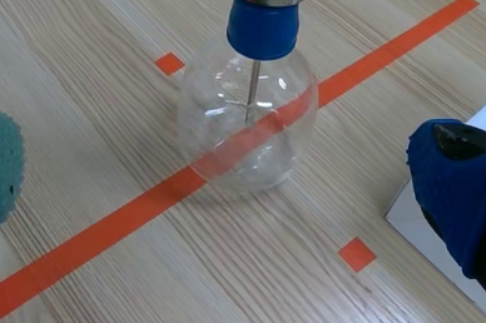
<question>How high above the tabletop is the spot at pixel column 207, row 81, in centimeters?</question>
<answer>8.5 cm</answer>
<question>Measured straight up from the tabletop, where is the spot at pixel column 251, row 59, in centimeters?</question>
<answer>11.1 cm</answer>
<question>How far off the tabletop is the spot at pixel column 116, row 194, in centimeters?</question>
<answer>0.0 cm</answer>
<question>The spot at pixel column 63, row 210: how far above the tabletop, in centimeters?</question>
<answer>0.0 cm</answer>
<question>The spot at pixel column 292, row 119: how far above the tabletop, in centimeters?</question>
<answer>6.9 cm</answer>
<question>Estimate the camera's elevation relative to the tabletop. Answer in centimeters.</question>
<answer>30.8 cm</answer>
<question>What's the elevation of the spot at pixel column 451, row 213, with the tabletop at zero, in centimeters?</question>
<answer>22.4 cm</answer>
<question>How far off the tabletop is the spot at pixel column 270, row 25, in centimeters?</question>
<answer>13.6 cm</answer>
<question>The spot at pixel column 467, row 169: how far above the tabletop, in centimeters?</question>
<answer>23.4 cm</answer>
